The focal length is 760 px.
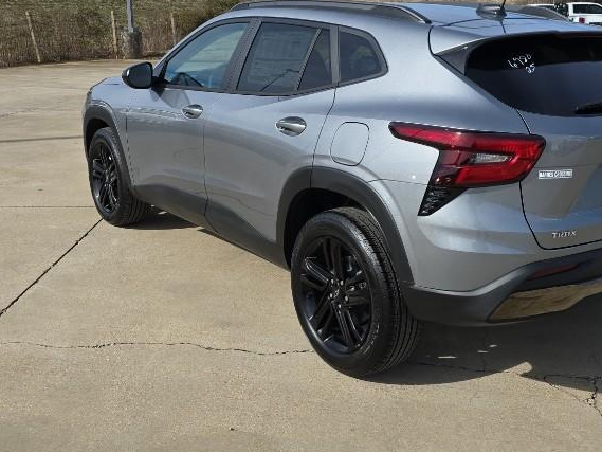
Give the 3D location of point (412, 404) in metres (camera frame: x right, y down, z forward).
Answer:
(0.48, 0.77, 3.31)

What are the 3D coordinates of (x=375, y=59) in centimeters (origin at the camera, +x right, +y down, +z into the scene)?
(34, -75, 338)

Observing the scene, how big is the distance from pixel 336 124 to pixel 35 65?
65.1 ft

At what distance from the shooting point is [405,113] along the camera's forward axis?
10.0 ft

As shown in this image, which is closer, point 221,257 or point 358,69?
point 358,69

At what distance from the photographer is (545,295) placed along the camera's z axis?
293 cm

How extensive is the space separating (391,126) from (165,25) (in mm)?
25698

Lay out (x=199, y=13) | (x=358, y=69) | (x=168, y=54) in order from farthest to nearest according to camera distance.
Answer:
(x=199, y=13) → (x=168, y=54) → (x=358, y=69)

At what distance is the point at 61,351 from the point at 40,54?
64.2ft

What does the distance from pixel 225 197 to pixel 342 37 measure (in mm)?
1142

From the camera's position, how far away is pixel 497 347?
3.84 m

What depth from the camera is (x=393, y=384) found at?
348 cm

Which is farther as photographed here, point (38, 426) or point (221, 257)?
point (221, 257)

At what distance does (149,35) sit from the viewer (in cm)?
2680

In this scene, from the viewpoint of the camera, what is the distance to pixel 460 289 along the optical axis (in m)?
2.95

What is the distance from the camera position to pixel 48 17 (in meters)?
22.1

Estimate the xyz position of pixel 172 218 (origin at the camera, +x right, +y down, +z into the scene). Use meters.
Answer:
(-1.02, -0.06, 6.09)

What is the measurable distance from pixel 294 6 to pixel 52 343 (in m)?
2.18

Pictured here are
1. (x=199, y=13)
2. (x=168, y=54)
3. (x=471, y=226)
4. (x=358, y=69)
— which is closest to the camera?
(x=471, y=226)

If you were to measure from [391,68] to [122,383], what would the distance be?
1.87 meters

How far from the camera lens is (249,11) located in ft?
14.5

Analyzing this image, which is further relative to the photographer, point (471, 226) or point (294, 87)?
point (294, 87)

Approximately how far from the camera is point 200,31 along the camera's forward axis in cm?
471
